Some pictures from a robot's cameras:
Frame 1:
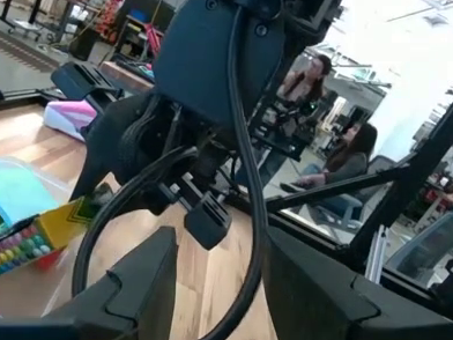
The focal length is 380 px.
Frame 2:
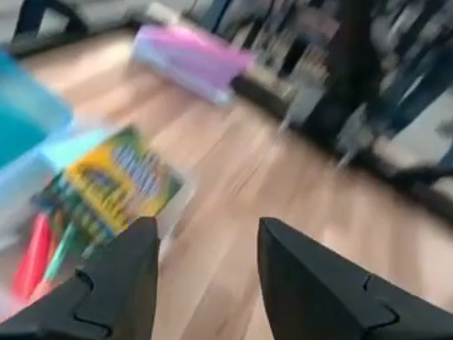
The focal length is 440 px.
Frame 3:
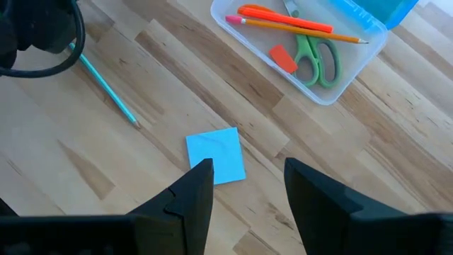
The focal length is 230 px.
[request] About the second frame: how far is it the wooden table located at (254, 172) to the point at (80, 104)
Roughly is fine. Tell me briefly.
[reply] Approximately 22 cm.
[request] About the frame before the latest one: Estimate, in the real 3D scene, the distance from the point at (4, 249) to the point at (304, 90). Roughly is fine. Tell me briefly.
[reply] 55 cm or so.
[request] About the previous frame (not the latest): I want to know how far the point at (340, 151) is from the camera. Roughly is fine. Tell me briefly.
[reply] Roughly 70 cm from the viewpoint.
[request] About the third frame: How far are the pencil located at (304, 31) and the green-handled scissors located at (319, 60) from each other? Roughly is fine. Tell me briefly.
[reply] About 5 cm apart.
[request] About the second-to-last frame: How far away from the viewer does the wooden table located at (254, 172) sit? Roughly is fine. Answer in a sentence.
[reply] The camera is 55 cm from the wooden table located at (254, 172).
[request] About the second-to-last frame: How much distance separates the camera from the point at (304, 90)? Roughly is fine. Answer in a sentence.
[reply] The depth is 73 cm.
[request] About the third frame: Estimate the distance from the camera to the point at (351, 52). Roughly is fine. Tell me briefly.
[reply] 34 cm from the camera.
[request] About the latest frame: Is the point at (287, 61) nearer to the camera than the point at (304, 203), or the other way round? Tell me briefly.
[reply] The point at (304, 203), I think.
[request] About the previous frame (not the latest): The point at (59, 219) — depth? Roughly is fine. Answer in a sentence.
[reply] It's about 31 cm away.
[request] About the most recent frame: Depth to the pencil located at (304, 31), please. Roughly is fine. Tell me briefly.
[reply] Roughly 33 cm from the viewpoint.
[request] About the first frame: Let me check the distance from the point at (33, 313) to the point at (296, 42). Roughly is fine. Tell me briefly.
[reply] Roughly 27 cm in a straight line.
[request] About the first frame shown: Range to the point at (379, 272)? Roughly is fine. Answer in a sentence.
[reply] The camera is 72 cm from the point at (379, 272).
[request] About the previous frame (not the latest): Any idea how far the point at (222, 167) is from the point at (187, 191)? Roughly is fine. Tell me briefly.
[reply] Roughly 13 cm.
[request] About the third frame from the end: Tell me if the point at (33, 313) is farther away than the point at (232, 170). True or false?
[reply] False
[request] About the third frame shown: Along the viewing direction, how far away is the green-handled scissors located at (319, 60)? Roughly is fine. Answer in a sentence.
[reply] That's 33 cm.
